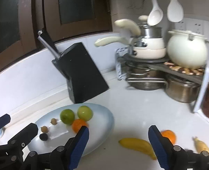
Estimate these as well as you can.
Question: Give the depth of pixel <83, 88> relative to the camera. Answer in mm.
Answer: around 414 millimeters

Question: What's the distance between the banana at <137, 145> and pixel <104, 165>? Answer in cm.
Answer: around 9.2 centimeters

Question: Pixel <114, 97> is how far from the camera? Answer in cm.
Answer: around 43.0 centimeters

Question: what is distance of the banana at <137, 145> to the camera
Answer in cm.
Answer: around 20.4 centimeters

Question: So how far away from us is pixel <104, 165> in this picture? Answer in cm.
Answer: around 19.3 centimeters

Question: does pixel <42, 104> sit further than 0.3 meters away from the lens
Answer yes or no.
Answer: yes

